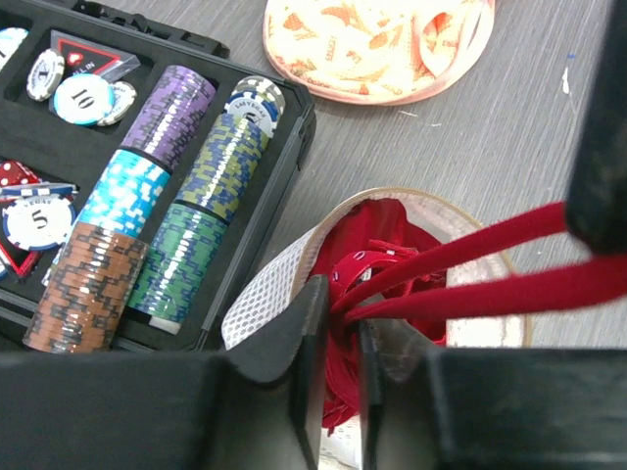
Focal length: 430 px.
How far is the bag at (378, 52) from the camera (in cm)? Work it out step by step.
Real span ≈ 19.0 cm
Edges: (266, 52), (481, 52)
Span in the image = 481 - 266 = 215 px
Depth = focal length · real span / span in the image = 430 · 19.0 / 215 = 38.0 cm
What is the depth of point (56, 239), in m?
0.27
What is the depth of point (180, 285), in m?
0.25
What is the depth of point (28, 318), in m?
0.25
